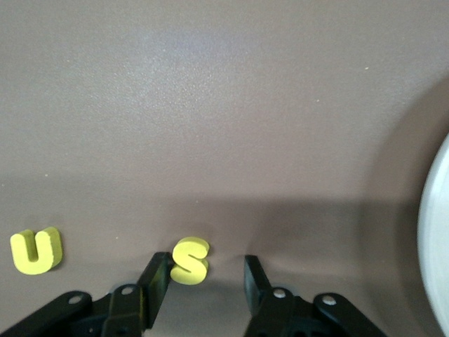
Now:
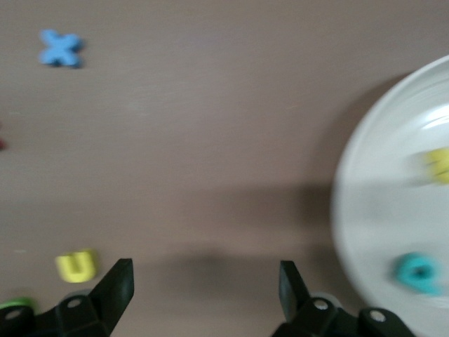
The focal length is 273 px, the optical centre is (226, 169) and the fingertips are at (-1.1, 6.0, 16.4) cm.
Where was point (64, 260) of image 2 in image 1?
[23, 240]
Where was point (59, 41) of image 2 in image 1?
out of view
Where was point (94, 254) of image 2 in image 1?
[62, 238]
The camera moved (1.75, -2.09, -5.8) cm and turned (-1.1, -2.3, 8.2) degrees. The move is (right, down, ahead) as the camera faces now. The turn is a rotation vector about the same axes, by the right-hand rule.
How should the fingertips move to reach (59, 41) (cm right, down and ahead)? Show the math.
In image 1: out of view, so can't triangulate
Depth: about 19.8 cm
Right of the camera: about -12.3 cm
Down from the camera: about -9.5 cm
Offset = (right, down, depth) - fingertips = (-12.3, -9.5, 19.8) - (-1.1, 6.0, 16.4) = (-11.2, -15.5, 3.4) cm
Between the fingers? no
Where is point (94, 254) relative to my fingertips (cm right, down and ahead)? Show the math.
In image 1: (62, 238)
Lens distortion: small
Without the rotation = (62, 238) rotated by (1.1, 2.3, -8.2) degrees = (88, 252)
Shift in x = 88 - 94 = -6 px, too small to triangulate
Depth: about 22.1 cm
Right of the camera = (x - centre x) * depth / focal length = (94 - 226) * 22.1 / 273 = -10.7 cm
Down from the camera = (y - centre y) * depth / focal length = (254 - 169) * 22.1 / 273 = 6.9 cm
Offset = (right, down, depth) - fingertips = (-10.7, 6.9, 22.1) - (-1.1, 6.0, 16.4) = (-9.6, 0.9, 5.7) cm
Between the fingers? no
